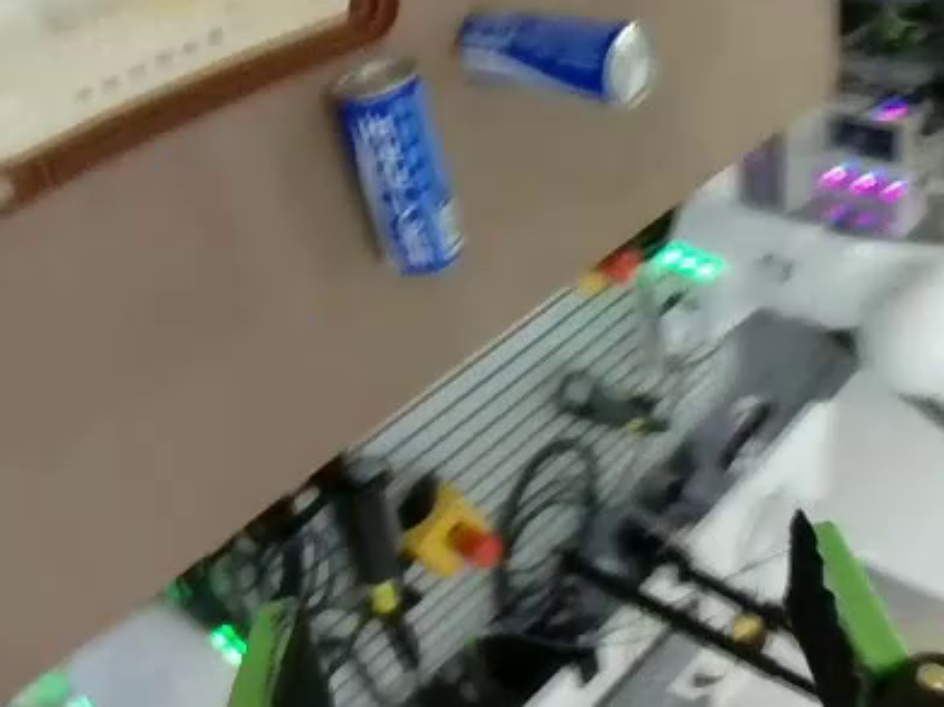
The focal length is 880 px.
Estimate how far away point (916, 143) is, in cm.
271.2
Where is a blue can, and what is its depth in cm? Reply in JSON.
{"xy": [382, 97], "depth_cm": 48.9}
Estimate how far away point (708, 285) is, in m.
1.052
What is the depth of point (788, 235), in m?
0.989
